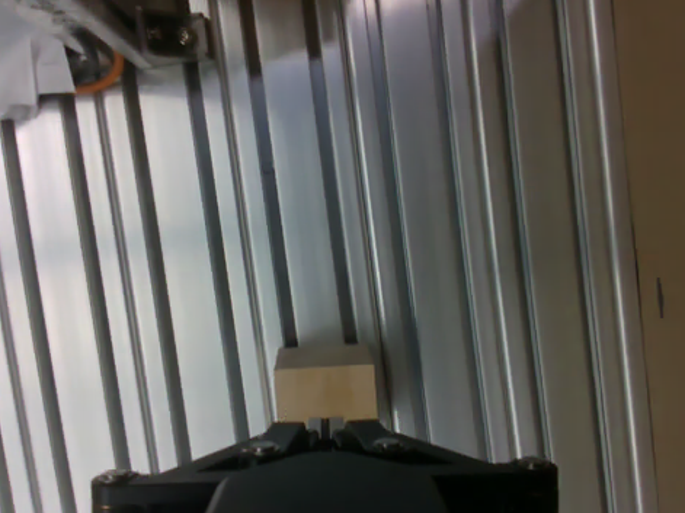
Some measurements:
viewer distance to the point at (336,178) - 0.43 m
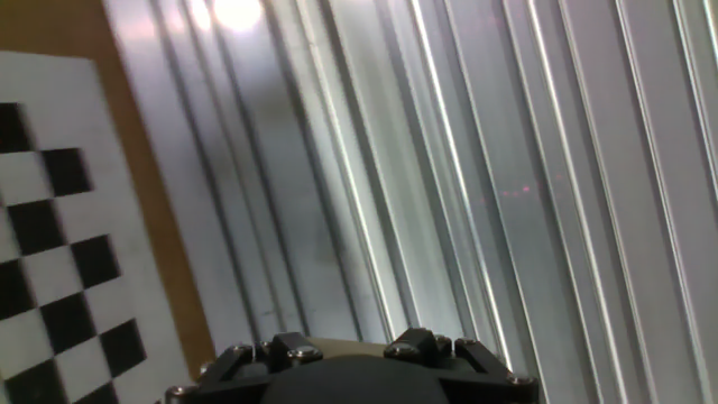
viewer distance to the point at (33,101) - 0.31 m
